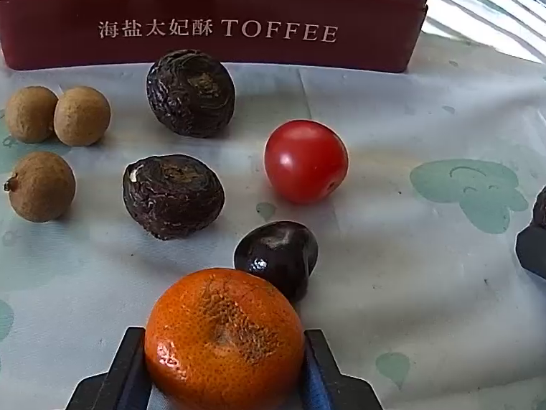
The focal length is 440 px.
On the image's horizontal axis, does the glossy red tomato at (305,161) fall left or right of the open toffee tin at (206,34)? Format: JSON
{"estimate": "right"}
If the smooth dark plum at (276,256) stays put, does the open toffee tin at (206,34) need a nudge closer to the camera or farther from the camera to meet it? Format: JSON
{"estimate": "closer"}
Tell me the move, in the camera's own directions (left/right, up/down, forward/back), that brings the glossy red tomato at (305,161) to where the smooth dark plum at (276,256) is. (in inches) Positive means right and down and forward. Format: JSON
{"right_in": -0.5, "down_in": 1.2, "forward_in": -0.8}
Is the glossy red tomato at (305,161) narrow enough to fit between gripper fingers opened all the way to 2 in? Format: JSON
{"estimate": true}
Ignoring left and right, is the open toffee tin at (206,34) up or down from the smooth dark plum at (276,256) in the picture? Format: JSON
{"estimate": "up"}
